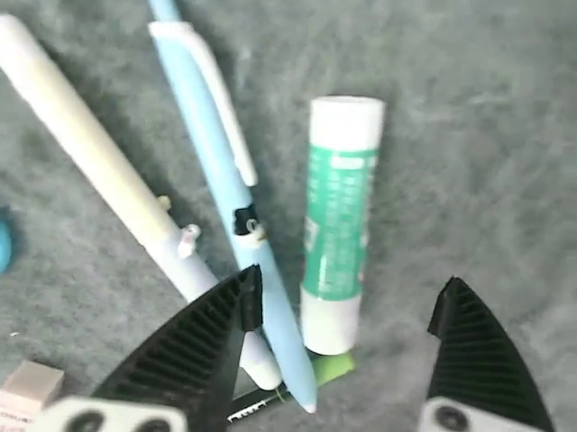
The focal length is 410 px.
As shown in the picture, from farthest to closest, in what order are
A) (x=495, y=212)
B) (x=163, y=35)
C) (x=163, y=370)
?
1. (x=495, y=212)
2. (x=163, y=35)
3. (x=163, y=370)

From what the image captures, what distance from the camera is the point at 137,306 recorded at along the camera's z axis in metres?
0.148

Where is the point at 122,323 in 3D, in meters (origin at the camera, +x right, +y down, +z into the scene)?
(-0.065, 0.040, 0.151)

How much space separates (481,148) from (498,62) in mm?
26

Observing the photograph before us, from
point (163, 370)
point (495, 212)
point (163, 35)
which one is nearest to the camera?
point (163, 370)

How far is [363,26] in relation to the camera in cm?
11.6

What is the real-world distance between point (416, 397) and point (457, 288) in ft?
0.248

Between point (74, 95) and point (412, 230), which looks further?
point (412, 230)

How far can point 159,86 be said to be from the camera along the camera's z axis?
0.121 meters

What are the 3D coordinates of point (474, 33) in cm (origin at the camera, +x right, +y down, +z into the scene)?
(5.1, -5.3, 11.8)

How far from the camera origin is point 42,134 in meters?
0.125

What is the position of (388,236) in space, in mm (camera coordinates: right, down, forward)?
(32, 7, 141)

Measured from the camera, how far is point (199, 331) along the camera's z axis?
0.099 metres

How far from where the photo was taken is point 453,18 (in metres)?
0.116

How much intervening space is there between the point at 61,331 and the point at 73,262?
3.1cm

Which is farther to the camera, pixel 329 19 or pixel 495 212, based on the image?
pixel 495 212

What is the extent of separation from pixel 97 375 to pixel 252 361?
6.3 centimetres

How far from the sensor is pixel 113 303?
14.8 cm

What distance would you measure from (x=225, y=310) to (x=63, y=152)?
7.2cm

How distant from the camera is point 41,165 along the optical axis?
0.128 meters

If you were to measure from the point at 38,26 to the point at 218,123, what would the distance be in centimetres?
5.6

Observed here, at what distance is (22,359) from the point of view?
0.512 feet

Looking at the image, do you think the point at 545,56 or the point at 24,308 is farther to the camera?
the point at 24,308
